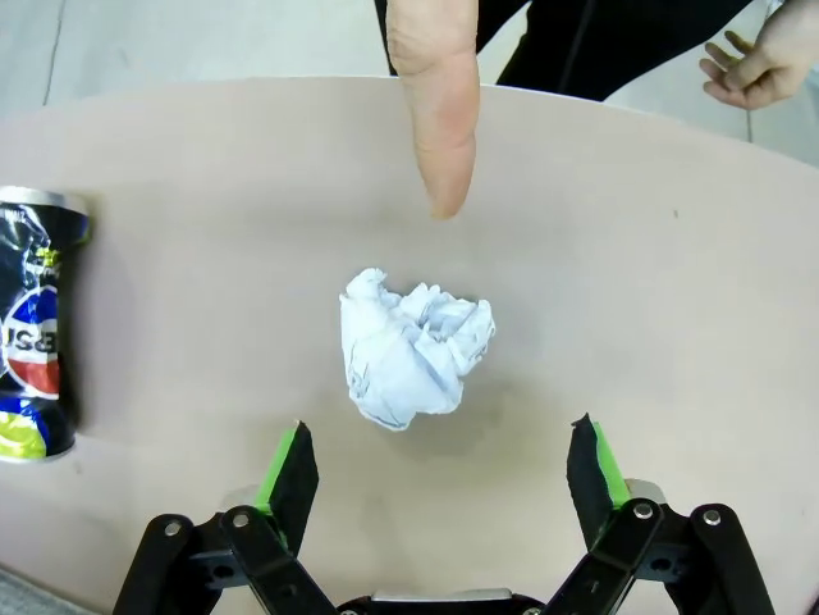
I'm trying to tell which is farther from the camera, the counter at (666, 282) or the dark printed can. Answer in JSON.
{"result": "counter"}
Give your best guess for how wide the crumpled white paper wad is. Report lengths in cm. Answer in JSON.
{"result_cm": 4.8}
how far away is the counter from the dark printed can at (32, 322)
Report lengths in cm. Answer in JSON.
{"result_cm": 26.5}
